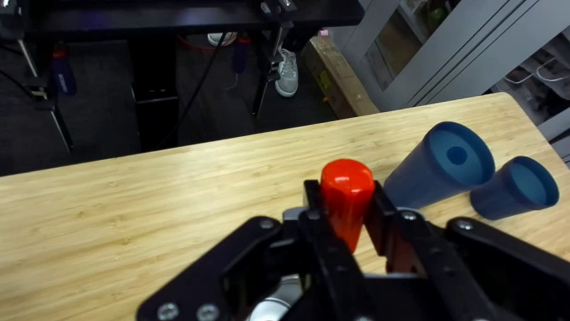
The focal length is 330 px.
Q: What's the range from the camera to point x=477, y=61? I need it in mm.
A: Point x=477, y=61 sits about 1150 mm away.
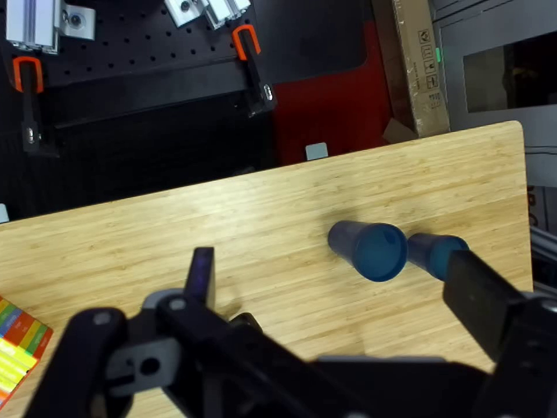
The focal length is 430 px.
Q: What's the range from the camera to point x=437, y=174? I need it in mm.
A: Point x=437, y=174 sits about 766 mm away.
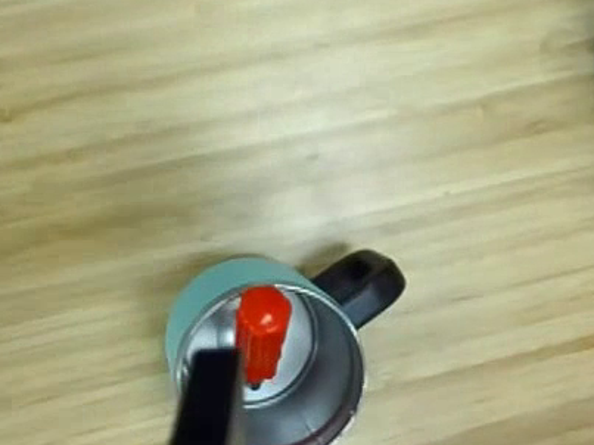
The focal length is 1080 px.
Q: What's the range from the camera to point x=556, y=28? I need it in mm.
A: Point x=556, y=28 sits about 609 mm away.
